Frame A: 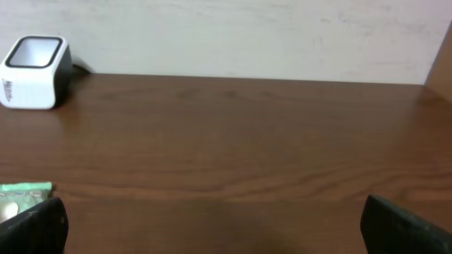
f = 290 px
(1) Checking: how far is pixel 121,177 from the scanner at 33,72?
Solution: I get 22.5 cm.
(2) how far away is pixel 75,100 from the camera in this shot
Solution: Approximately 46.6 cm.
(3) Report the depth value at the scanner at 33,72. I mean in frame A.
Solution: Approximately 40.2 cm.
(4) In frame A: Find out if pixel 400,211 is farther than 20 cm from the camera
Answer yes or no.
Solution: No
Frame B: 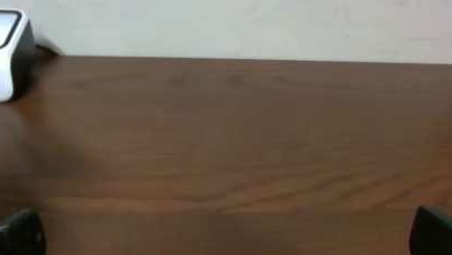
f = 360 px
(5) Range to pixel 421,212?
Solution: Somewhere near 9.4 cm.
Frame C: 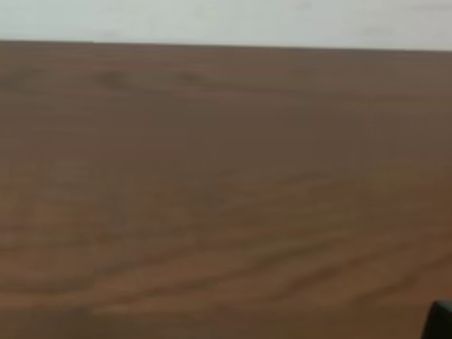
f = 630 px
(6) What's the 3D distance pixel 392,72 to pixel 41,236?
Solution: Straight line: 38.6 cm.
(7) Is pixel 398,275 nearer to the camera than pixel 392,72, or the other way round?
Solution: The closer one is pixel 398,275.
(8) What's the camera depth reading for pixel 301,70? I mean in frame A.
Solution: Around 60.1 cm.
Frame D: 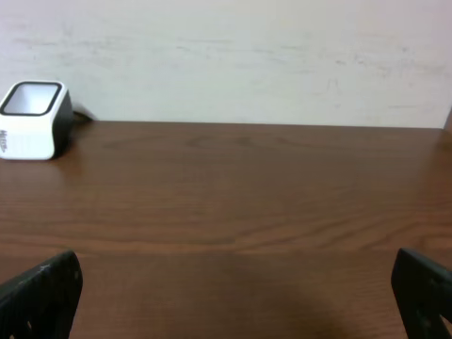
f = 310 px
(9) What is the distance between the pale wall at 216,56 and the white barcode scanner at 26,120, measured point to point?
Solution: I get 30.4 cm.
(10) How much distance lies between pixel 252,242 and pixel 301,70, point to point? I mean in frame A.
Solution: Looks like 41.8 cm.
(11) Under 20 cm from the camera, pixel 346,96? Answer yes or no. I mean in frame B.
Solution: No
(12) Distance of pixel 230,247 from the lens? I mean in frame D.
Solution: Looks like 31.5 cm.
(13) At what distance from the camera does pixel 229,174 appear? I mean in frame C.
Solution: Approximately 42.7 cm.
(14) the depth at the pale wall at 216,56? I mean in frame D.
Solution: 52.8 cm.
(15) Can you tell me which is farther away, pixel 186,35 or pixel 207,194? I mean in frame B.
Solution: Pixel 186,35 is the more distant one.
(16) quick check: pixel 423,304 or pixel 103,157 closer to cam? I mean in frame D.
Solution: Pixel 423,304 is nearer.
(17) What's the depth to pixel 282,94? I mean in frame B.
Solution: Its depth is about 49.7 cm.
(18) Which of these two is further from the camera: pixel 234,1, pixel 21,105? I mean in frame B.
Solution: Pixel 234,1 sits farther back.
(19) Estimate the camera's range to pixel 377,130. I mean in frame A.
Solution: Around 46.1 cm.
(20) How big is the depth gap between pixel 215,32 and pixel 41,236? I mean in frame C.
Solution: 26.0 cm, approximately.
